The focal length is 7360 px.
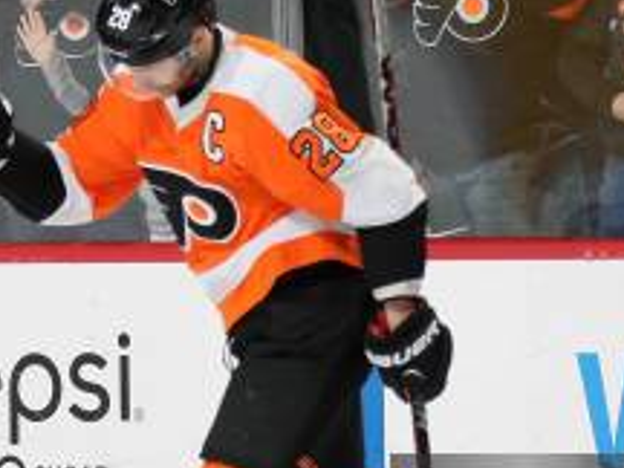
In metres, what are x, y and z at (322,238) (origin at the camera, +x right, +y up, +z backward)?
(0.01, -0.01, -10.49)

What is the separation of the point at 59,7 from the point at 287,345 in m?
4.28

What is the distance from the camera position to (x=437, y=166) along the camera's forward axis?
14.0 meters

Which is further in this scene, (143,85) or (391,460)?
(391,460)

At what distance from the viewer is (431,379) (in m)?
10.3

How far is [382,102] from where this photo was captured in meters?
12.9

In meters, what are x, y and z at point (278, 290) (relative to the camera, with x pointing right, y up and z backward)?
(-0.05, -0.08, -10.48)

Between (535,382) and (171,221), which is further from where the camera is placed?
(535,382)

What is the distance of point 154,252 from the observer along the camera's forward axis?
13.8 metres

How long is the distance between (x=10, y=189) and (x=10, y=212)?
374cm

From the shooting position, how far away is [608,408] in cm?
1323

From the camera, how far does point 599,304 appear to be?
1326 centimetres

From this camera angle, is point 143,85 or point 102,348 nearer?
point 143,85

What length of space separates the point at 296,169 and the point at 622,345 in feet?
9.78

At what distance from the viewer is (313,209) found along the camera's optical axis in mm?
10401

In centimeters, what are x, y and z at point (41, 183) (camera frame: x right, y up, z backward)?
(-39, 7, -1068)

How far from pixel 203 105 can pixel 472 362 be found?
3037 mm

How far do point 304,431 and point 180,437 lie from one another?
3.39 meters

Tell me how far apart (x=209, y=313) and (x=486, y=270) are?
0.60 meters

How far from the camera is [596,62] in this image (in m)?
14.0

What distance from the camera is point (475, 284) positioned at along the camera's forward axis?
1343 cm
